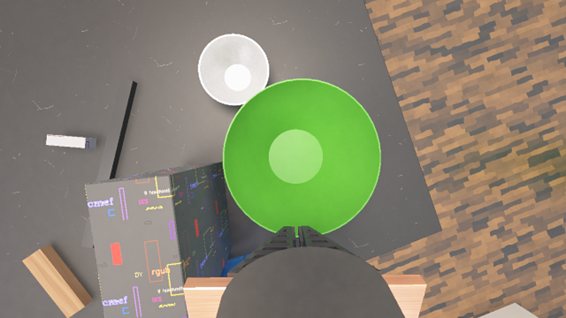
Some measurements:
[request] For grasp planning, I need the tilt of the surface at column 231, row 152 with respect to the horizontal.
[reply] 66 degrees.
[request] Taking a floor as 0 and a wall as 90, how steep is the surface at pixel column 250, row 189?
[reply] 60 degrees.
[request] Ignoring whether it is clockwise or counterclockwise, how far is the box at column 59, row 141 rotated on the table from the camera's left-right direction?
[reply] 5 degrees.
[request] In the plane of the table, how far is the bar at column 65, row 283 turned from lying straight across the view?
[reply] 56 degrees.
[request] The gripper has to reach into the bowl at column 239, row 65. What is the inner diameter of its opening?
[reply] 3.9in.
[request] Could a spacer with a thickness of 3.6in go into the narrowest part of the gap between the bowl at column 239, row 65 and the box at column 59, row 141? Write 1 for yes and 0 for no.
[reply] 1
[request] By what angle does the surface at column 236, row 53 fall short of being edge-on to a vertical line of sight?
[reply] 44 degrees.
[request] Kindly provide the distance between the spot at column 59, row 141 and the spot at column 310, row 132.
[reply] 15.3in.
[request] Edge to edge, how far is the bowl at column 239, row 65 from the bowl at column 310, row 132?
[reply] 1.2in.
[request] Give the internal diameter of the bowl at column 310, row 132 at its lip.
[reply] 7.9in.
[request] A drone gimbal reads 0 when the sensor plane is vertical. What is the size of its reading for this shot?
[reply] 87 degrees.
